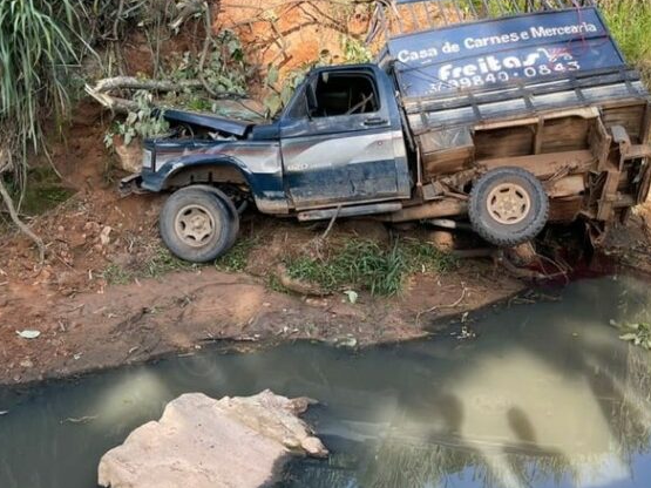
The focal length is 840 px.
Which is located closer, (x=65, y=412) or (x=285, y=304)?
(x=65, y=412)

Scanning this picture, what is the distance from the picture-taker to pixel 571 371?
20.7ft

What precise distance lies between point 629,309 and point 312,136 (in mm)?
3194

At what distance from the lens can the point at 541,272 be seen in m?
7.87

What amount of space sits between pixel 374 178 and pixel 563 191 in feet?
5.37

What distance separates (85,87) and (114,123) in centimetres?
44

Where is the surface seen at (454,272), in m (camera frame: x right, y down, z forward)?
(1.21, 0.27, 7.78)

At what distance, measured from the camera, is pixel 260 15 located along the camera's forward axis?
30.8 feet

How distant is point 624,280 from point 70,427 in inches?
200

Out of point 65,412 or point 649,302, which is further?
point 649,302

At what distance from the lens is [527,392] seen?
6031 millimetres

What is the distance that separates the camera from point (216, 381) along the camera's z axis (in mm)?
6235

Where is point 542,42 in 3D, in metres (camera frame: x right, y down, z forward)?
(1.88, -1.75, 7.08)

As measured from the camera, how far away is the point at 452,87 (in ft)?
23.3

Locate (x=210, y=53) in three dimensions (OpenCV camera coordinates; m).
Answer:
(-1.21, -2.02, 8.93)

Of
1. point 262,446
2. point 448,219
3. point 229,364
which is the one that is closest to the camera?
point 262,446

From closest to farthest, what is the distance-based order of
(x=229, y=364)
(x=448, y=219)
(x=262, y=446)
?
(x=262, y=446)
(x=229, y=364)
(x=448, y=219)

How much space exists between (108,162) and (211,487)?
426 centimetres

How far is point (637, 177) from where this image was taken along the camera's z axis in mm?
7151

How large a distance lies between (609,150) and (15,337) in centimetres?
492

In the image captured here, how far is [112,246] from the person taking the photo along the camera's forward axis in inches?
303

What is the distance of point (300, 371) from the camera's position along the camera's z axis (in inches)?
252

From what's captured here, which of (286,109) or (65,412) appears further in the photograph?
(286,109)
